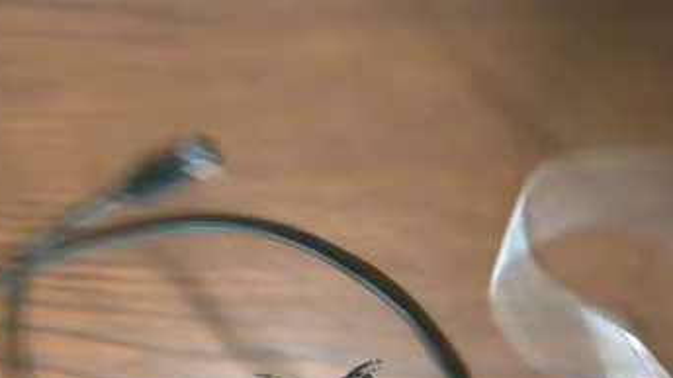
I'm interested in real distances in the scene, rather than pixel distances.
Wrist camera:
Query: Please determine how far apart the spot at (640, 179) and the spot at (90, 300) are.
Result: It's about 239 millimetres.
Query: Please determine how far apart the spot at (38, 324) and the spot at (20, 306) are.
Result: It's about 12 millimetres.
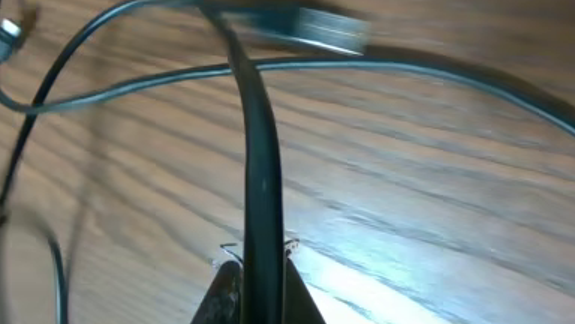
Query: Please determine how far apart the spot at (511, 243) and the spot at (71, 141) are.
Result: It's about 201 millimetres.
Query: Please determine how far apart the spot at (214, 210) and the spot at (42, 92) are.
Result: It's about 119 millimetres.
